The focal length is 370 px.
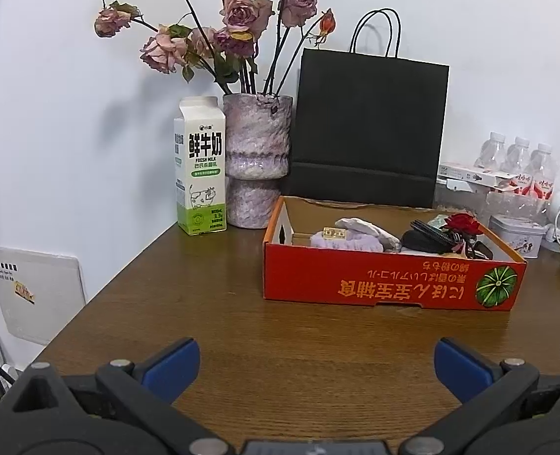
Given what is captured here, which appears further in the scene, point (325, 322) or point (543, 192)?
point (543, 192)

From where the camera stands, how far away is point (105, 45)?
703 mm

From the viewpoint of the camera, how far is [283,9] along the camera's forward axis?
48.6cm

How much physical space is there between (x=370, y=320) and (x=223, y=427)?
0.697ft

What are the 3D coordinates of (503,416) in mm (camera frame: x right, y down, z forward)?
(49, 42, 63)

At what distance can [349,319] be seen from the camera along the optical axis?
391 mm

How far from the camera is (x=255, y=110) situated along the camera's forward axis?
0.591 metres

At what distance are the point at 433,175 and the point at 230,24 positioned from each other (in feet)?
1.355

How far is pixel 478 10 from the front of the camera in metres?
0.586

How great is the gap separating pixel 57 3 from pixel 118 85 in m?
0.328

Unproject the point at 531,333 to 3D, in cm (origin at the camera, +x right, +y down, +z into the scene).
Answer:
(30.1, 12.5, 35.4)

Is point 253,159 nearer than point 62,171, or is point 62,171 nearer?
point 253,159

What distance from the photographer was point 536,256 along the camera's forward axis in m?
0.592

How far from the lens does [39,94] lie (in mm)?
754

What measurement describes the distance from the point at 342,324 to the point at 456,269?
149 millimetres

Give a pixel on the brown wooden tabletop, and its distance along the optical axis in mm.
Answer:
(319, 340), 354 mm

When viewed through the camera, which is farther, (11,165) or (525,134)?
(11,165)

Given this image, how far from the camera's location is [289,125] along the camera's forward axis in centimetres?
63.8
